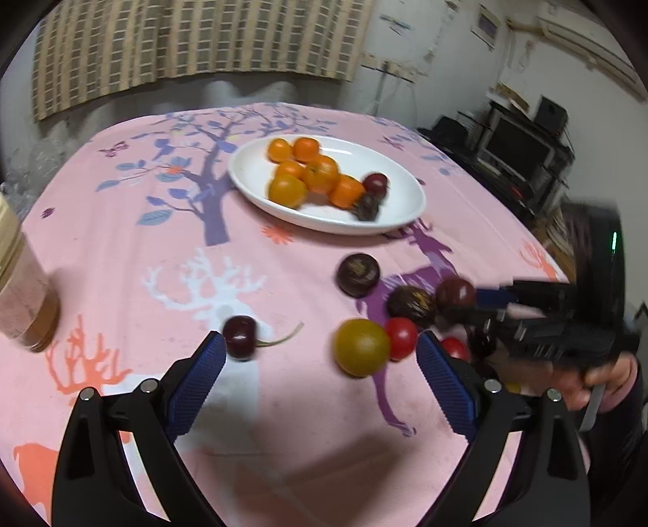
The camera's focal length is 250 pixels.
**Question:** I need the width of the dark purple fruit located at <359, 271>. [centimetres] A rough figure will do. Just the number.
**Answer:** 3

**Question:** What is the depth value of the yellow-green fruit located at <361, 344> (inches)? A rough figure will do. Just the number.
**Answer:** 6

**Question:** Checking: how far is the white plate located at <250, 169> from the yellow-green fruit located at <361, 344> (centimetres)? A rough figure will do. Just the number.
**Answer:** 26

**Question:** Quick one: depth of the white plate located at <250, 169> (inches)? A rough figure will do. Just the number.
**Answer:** 12

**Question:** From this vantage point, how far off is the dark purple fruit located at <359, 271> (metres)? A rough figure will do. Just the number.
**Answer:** 0.20

